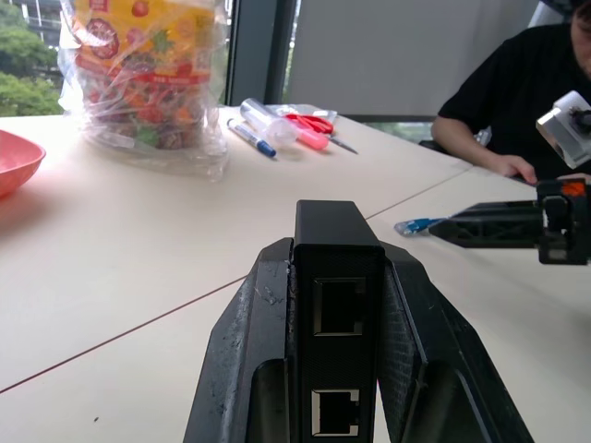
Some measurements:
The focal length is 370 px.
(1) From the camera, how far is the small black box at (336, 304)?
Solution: Close to 7.7 cm.
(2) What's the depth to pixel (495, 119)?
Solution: Depth: 87.6 cm.
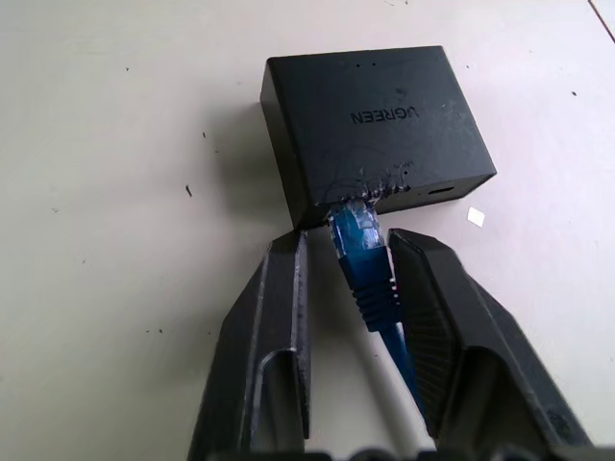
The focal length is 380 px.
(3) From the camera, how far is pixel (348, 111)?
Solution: Close to 10.0 cm.
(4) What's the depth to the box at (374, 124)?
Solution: Depth: 10.0 cm.
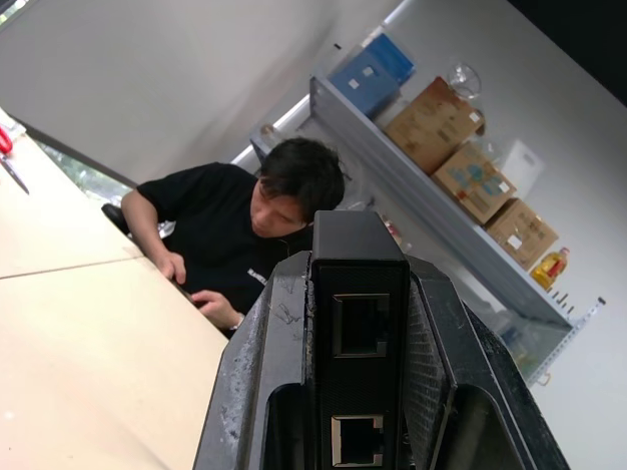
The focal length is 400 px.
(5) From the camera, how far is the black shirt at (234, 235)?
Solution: Close to 100.1 cm.
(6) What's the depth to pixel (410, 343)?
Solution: Depth: 7.8 cm.
